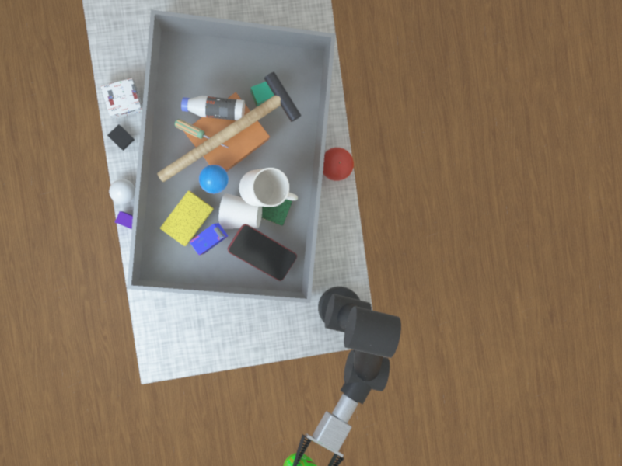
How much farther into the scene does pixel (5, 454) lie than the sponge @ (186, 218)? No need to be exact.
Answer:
0.8 metres
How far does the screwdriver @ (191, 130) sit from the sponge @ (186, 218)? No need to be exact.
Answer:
0.2 metres
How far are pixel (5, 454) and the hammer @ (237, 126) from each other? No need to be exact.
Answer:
1.7 metres
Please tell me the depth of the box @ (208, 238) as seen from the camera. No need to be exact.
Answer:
1.3 metres
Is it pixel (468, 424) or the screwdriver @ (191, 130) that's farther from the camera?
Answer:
pixel (468, 424)
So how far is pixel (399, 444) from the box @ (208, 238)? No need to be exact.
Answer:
1.5 metres
